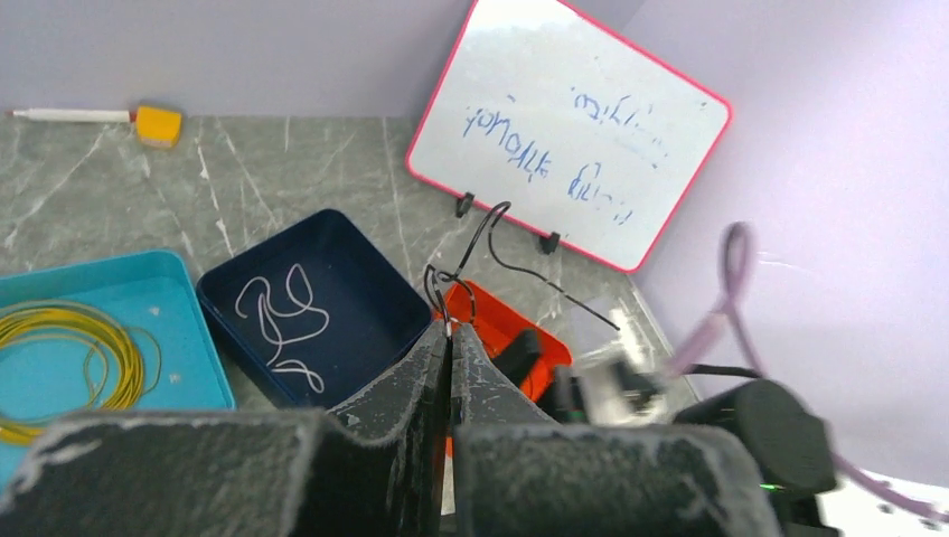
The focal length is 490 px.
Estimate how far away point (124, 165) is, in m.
0.533
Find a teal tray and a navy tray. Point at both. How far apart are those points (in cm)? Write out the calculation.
Teal tray: at (137, 285), depth ~ 47.7 cm
Navy tray: at (311, 291), depth ~ 56.2 cm
Gap across the image ~ 14.7 cm
Depth gap = 56.2 - 47.7 = 8.5 cm
Straight-line distance = sqrt(gap across the image**2 + depth gap**2) = sqrt(14.7**2 + 8.5**2) = 17.0 cm
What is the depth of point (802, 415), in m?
0.263
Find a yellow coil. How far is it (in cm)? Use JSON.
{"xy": [44, 319], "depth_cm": 41.9}
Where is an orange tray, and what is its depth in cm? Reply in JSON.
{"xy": [499, 323], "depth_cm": 64.5}
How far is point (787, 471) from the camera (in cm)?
23.8
